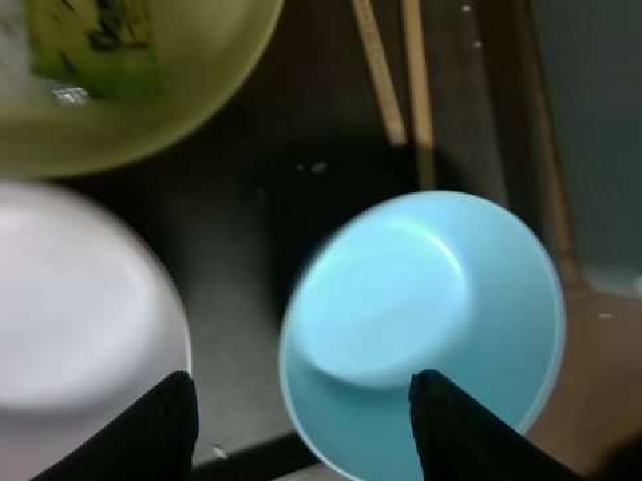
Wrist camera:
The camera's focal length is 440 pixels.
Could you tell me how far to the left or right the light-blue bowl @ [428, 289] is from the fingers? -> 6.3 cm right.
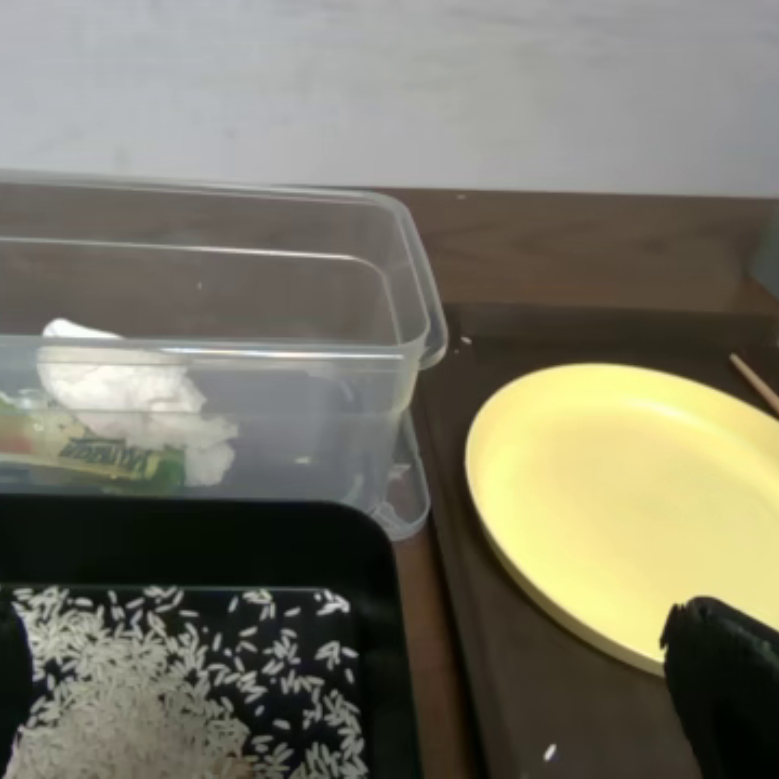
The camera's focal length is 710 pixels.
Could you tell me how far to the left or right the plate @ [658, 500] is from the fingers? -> 14.8 cm right.
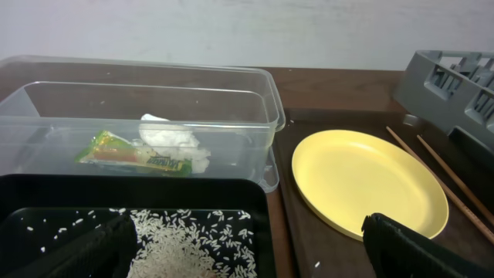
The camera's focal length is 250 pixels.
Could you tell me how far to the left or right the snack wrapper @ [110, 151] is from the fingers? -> 13.6 cm left.
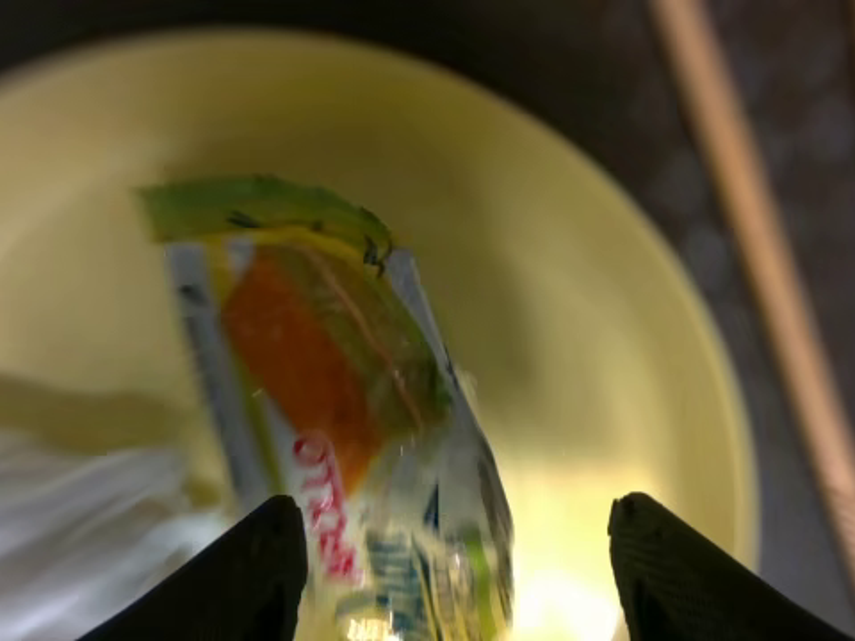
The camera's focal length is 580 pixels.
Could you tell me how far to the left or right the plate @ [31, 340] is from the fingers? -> 8.2 cm left.
